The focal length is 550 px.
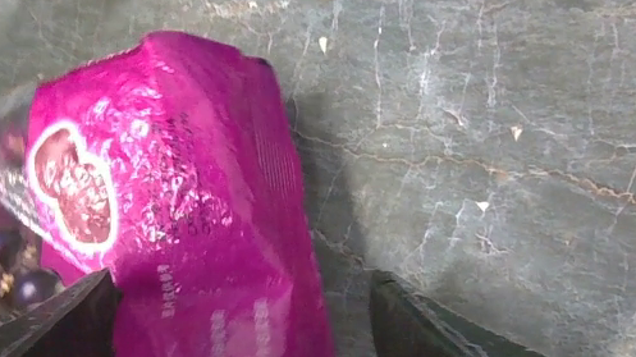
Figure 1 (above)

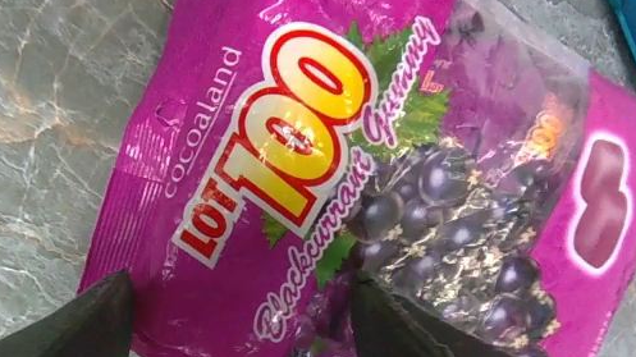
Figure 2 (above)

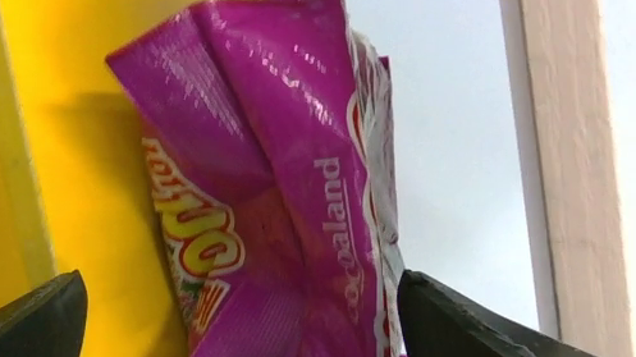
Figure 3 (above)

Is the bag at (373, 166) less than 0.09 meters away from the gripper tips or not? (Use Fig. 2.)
yes
